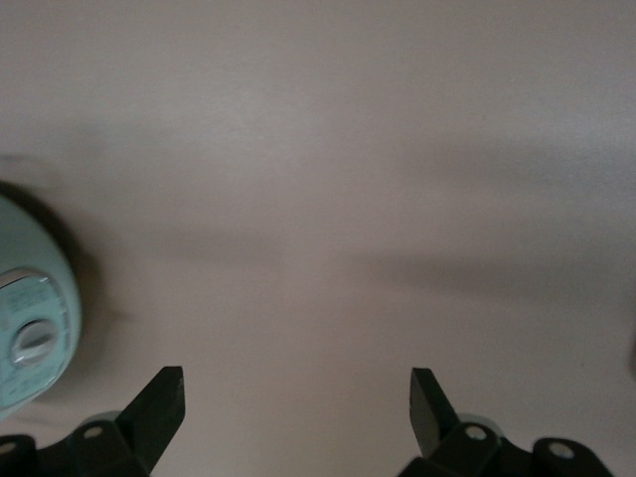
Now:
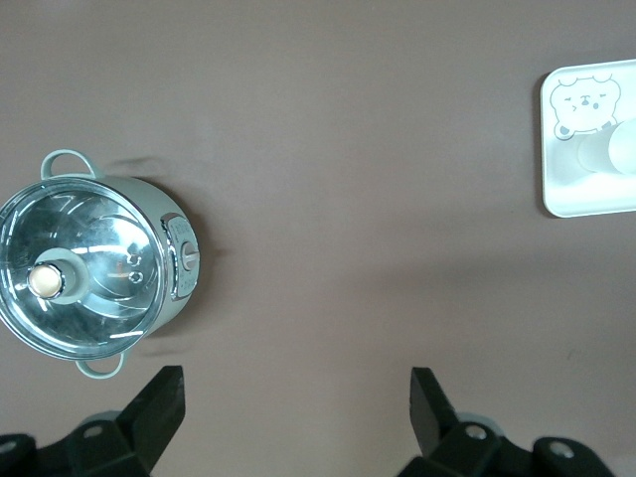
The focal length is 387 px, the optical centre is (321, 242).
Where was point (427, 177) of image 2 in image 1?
[453, 280]
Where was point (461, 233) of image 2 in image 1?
[486, 375]
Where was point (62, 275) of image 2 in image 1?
out of view
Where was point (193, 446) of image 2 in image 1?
out of view
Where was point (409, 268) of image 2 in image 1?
[391, 405]
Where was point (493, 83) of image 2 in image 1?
[617, 146]
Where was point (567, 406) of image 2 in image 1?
out of view
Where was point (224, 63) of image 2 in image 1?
[147, 21]
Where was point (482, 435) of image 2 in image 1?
on the gripper
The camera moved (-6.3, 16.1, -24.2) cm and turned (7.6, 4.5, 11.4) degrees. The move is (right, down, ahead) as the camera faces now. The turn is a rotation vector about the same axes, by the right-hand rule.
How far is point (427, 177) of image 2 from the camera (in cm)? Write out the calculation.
Same point in image 1: (453, 280)
Lens distortion: small
Corrected for the turn = (453, 280) rotated by (-7.6, -4.5, -11.4) degrees = (432, 307)
Shift in y = 307 - 177 = 130 px
Pixels from centre = 307 - 242 = 65 px
Depth = (focal length * move down - pixels from centre * move ahead) / shift = (387 * 16.1 - 65 * (-24.2)) / 130 = (6230.7 - (-1573)) / 130 = 7803.7 / 130 = 60.0 cm
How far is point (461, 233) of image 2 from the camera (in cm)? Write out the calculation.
Same point in image 1: (486, 375)
Lens distortion: small
Corrected for the turn = (486, 375) rotated by (-7.6, -4.5, -11.4) degrees = (487, 396)
Shift in y = 396 - 233 = 163 px
Pixels from centre = 396 - 242 = 154 px
Depth = (focal length * move down - pixels from centre * move ahead) / shift = (387 * 16.1 - 154 * (-24.2)) / 163 = (6230.7 - (-3726.8)) / 163 = 9957.5 / 163 = 61.1 cm
